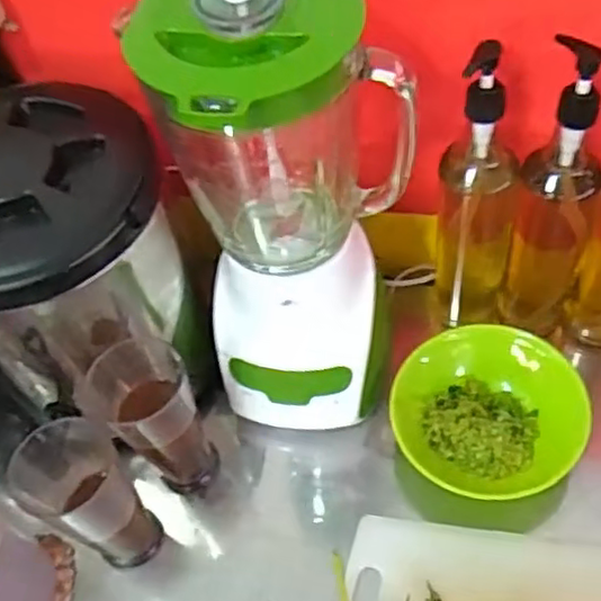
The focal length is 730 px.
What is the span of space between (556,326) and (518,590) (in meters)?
0.281

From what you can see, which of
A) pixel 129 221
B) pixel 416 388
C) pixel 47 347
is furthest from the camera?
pixel 416 388

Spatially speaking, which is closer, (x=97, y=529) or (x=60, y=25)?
(x=97, y=529)

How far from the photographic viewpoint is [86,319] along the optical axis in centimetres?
62.2

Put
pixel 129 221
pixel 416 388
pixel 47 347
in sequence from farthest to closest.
pixel 416 388 > pixel 47 347 > pixel 129 221

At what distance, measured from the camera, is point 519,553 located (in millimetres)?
612

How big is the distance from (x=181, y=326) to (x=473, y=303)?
29.4 centimetres

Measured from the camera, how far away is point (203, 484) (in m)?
0.696

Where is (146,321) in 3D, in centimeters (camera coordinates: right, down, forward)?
(-13.5, 1.9, 65.4)

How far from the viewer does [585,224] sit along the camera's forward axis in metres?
0.624

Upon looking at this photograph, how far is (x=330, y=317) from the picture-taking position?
64.5 cm

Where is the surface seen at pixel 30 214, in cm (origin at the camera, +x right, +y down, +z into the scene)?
(-19.8, -6.3, 55.4)

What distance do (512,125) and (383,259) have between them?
24.4 cm

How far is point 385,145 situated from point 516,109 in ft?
0.432

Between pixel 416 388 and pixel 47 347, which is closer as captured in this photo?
pixel 47 347

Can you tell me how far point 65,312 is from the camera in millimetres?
610

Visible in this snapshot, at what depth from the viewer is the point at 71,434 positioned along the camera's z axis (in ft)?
2.172

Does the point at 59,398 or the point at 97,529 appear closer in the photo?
the point at 97,529

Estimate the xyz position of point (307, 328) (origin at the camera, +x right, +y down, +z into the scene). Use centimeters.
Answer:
(0.7, 2.5, 65.1)

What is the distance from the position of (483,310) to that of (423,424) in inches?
5.92

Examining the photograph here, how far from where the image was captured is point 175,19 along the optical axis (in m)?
0.461

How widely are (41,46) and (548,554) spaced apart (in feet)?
2.074

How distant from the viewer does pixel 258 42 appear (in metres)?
0.455
